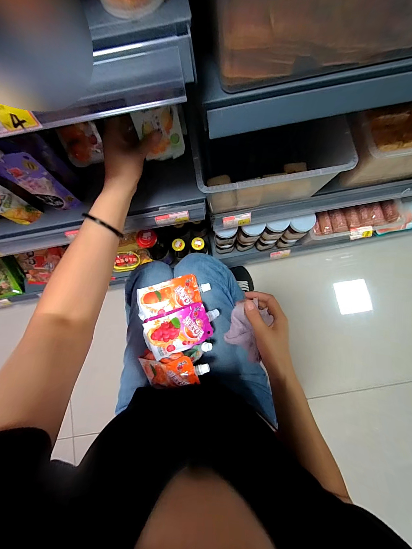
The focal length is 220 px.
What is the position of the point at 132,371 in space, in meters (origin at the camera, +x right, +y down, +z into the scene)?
(-0.170, 0.224, 0.514)

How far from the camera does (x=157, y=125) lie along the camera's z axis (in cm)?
38.1

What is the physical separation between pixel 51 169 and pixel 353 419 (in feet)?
6.93

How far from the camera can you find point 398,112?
1.402 feet

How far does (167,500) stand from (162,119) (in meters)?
0.49

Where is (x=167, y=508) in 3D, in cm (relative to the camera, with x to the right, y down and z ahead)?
(-3.0, 18.0, 17.1)

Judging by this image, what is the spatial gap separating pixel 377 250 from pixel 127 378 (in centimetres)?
154.1

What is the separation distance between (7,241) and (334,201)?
78.7 centimetres

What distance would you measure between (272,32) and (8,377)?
427mm

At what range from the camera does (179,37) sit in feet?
0.58

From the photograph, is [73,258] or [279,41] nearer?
[279,41]

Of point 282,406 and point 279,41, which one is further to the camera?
point 282,406

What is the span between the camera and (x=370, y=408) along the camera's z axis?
59.72 inches

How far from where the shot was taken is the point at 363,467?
57.72 inches

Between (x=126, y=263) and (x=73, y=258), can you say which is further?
(x=126, y=263)

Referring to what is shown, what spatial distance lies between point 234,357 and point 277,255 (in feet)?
1.57

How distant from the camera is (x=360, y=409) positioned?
1.55m

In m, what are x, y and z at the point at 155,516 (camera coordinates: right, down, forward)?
(-0.038, 0.180, 0.165)

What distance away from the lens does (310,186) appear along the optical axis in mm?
506

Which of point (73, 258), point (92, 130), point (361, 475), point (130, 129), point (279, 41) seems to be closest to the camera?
point (279, 41)

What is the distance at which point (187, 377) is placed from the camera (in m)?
0.43

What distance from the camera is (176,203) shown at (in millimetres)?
466

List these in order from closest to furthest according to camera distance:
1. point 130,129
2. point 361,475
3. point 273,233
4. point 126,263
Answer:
point 130,129
point 273,233
point 126,263
point 361,475
